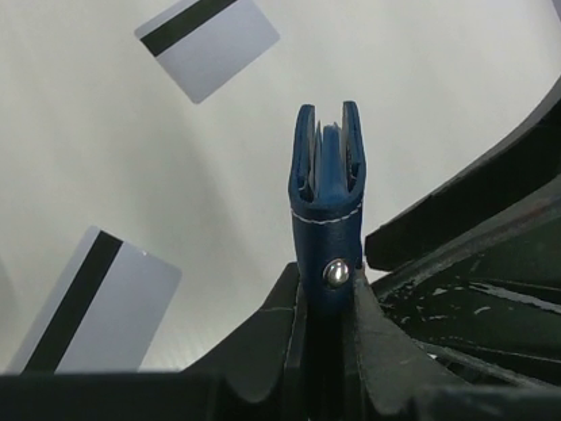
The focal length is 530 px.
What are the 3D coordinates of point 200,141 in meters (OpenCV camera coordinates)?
(-0.046, -0.040, 0.313)

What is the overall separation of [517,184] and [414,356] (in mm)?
112

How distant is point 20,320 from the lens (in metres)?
0.250

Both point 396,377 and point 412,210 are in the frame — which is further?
point 412,210

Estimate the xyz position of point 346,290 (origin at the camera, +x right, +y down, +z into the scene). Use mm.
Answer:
(14, 17, 112)

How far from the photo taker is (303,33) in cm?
36.8

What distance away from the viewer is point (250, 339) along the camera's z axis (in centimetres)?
9.3

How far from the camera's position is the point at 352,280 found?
0.113 metres

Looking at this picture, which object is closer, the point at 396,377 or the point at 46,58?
the point at 396,377

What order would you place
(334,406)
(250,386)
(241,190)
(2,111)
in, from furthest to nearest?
(241,190) > (2,111) > (334,406) > (250,386)

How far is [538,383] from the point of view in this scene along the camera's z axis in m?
0.134

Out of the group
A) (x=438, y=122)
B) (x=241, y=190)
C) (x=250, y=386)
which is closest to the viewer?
(x=250, y=386)

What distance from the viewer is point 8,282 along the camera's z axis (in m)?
0.250

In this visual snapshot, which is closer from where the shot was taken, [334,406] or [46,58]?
[334,406]

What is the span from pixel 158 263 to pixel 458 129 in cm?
27.6

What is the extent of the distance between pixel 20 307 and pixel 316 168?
0.189 meters

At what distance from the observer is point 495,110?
462mm

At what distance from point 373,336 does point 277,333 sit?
1.7cm

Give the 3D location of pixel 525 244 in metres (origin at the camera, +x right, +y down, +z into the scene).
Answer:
(0.062, 0.009, 0.130)

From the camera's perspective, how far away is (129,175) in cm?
28.8

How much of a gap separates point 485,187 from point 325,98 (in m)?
0.205

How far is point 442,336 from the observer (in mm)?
144

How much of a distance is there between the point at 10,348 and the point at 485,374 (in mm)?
207
